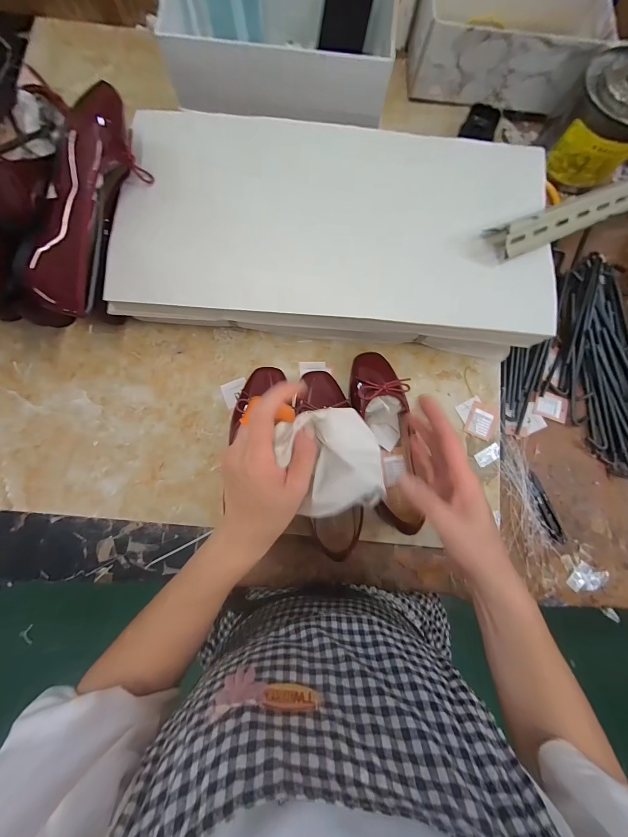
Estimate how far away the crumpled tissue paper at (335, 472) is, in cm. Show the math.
Edge pixels: (309, 411), (340, 514)
Physical size: about 9.1 cm
Size in the image = sqrt((340 - 309)^2 + (514 - 411)^2) = 108 px
Focal length: about 310 px
Depth = focal length * physical size / size in the image = 310 * 9.1 / 108 = 26.1 cm
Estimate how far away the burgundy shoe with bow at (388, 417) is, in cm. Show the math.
Edge pixels: (374, 351), (394, 528)
Physical size: about 23.0 cm
Size in the image = sqrt((394 - 374)^2 + (528 - 351)^2) = 178 px
Depth = focal length * physical size / size in the image = 310 * 23.0 / 178 = 40.1 cm
